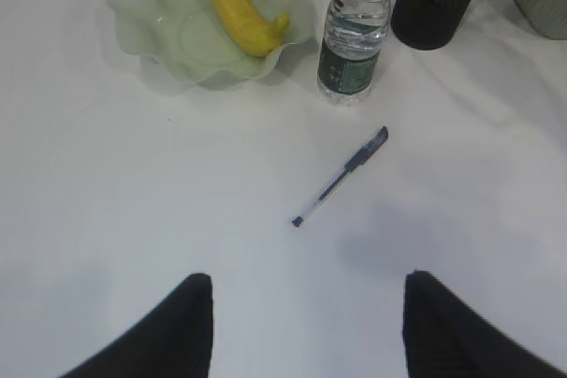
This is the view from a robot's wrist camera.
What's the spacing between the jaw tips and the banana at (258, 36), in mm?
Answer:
416 mm
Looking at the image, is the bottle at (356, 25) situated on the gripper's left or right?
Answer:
Right
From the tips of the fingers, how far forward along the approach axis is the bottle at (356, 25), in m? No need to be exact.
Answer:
0.34 m
